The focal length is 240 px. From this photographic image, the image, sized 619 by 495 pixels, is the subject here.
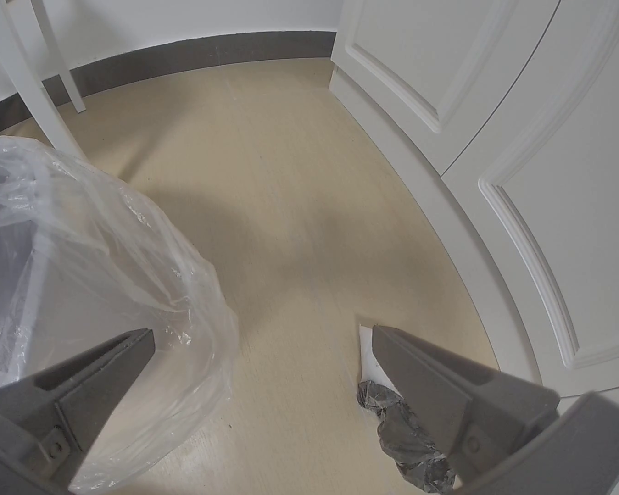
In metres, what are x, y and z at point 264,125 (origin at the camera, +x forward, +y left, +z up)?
(0.461, 0.090, 0.260)

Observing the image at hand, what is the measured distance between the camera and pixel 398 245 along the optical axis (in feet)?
1.333

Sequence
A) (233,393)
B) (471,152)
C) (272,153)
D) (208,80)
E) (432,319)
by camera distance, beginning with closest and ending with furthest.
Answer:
(233,393), (471,152), (432,319), (272,153), (208,80)

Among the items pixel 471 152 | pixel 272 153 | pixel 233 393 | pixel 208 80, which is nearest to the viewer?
pixel 233 393

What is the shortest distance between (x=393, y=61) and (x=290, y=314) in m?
0.455

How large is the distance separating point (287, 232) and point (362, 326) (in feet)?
0.582

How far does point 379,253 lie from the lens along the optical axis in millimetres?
392

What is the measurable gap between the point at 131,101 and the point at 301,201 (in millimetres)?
512

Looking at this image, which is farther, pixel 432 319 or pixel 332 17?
pixel 332 17

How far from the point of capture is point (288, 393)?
281mm

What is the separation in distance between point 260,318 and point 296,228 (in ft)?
0.486

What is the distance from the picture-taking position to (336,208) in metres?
0.409

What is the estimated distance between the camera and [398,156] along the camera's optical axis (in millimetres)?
454

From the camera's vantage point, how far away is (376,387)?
260mm

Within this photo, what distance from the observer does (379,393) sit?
255 millimetres

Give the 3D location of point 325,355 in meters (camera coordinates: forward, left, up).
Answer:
(0.311, -0.025, -0.143)

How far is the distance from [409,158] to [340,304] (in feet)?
0.977

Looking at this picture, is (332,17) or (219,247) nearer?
(219,247)

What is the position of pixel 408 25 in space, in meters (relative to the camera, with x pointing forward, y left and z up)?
(0.280, -0.183, 0.344)

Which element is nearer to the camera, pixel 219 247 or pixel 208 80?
pixel 219 247

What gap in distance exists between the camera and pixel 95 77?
36.6 cm

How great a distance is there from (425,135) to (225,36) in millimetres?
580

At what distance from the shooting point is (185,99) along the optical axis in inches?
17.81
